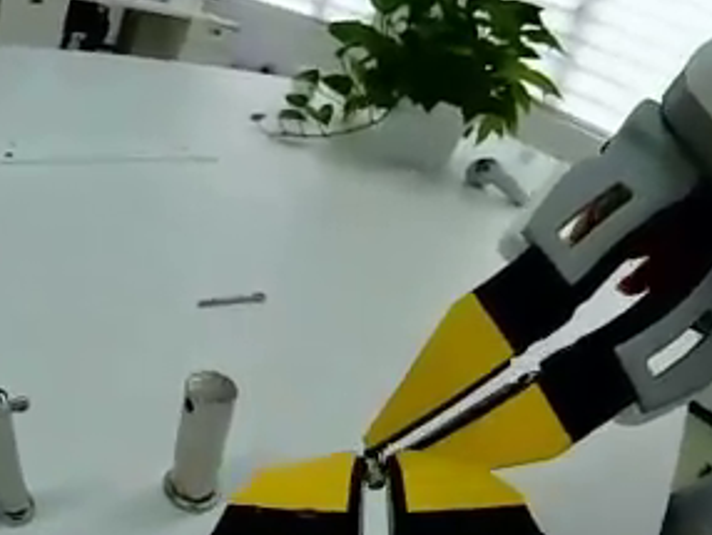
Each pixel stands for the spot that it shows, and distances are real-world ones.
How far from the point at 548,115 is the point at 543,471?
236.9cm

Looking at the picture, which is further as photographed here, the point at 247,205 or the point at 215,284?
the point at 247,205

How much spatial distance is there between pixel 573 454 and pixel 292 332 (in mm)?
210

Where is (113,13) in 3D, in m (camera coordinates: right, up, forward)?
(-1.959, 1.985, 3.509)

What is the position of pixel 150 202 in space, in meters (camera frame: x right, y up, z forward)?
(-0.186, 0.056, 0.448)

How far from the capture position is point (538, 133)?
2.390 m

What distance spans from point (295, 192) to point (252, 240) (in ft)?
0.524

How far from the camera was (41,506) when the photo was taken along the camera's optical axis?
0.559ft

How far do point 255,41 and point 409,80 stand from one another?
10.975 ft

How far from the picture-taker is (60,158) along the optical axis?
458mm

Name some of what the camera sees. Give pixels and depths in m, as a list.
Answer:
- loose cotter pin [230,302]: 0.356 m

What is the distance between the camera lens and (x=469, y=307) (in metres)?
0.133

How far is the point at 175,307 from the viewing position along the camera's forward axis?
0.327 meters

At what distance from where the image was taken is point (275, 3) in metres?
3.589

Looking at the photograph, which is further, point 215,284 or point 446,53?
point 446,53

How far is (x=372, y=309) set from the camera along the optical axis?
1.360ft

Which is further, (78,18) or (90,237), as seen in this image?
(78,18)

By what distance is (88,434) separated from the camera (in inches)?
8.45
